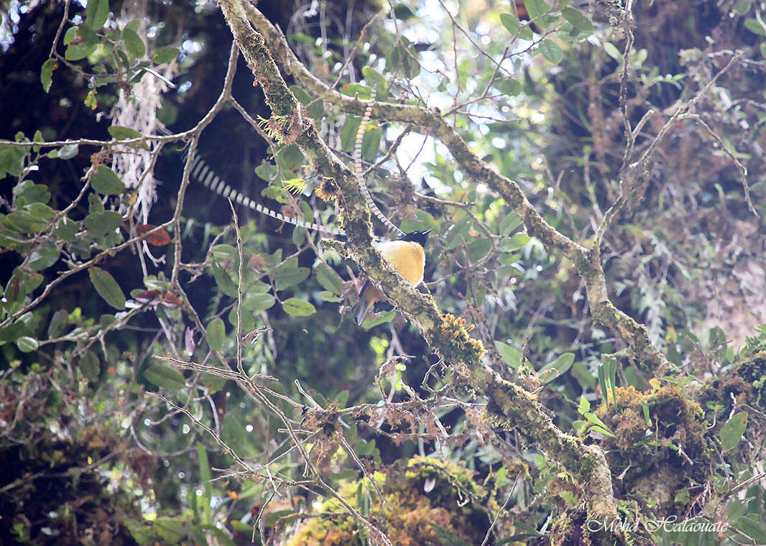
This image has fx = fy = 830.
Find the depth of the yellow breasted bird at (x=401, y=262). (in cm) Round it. 143 cm
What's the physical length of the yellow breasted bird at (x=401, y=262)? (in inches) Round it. 8 in
